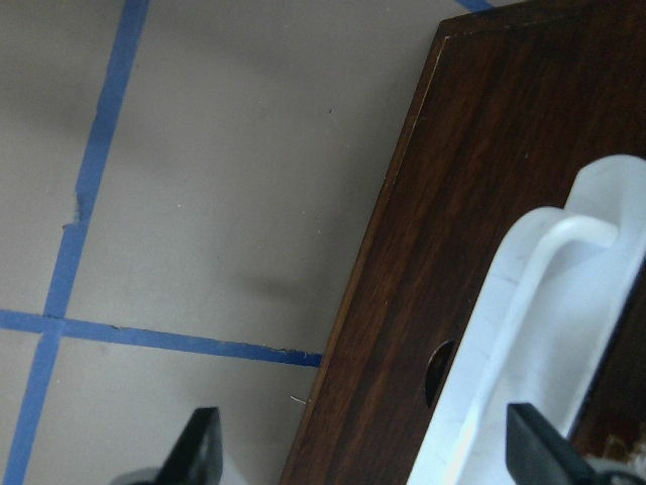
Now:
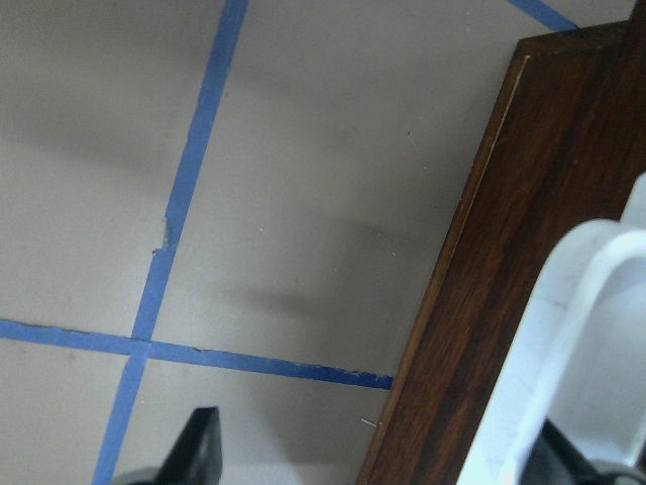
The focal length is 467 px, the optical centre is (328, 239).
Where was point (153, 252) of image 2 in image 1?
[64, 227]
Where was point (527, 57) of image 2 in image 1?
[446, 37]
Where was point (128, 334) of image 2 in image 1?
[40, 312]
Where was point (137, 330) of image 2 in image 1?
[50, 308]
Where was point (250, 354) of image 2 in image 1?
[172, 332]
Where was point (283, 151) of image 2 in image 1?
[199, 125]
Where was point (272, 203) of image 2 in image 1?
[189, 178]
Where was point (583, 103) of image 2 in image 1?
[491, 81]
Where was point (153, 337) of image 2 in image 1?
[67, 315]
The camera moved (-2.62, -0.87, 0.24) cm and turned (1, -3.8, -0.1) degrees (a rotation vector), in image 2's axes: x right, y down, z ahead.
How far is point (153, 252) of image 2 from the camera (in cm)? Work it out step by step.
In image 1: (64, 227)
Lens distortion: small
With the camera's turn undone = (64, 227) rotated by (-1, 3.8, 0.1) degrees = (104, 235)
Parallax in x = 104 - 153 = -49 px
Pixels from centre = 104 - 328 = -224 px
Depth = (focal length · move right - pixels from centre · move ahead) / parallax = (467 · (-2.62) - (-224) · 0.24) / (-49) = (-1223.54 - (-53.76)) / (-49) = -1169.78 / (-49) = 23.9 cm
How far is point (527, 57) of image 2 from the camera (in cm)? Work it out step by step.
In image 1: (446, 37)
Lens distortion: small
With the camera's turn undone = (446, 37) rotated by (-1, 3.8, 0.1) degrees = (479, 43)
Parallax in x = 479 - 527 = -48 px
Pixels from centre = 479 - 328 = 151 px
Depth = (focal length · move right - pixels from centre · move ahead) / parallax = (467 · (-2.62) - 151 · 0.24) / (-48) = (-1223.54 - 36.24) / (-48) = -1259.78 / (-48) = 26.2 cm
